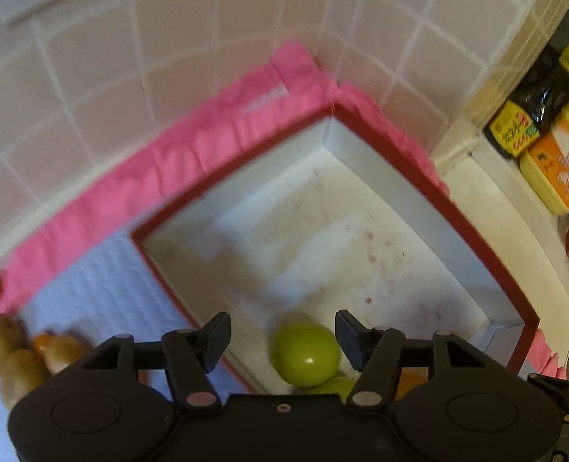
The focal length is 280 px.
- How far off is the blue mat at [100, 287] from whoever took this picture?
(A) 86 mm (B) 135 mm (C) 210 mm (D) 55 mm
- C
- How far off is the red-rimmed white box at [483, 249] from whoever took this picture?
(A) 156 mm (B) 219 mm
- B
- How far off is the green fruit at [305, 353] from whoever took this picture?
(A) 180 mm (B) 1529 mm (C) 367 mm (D) 749 mm
- A
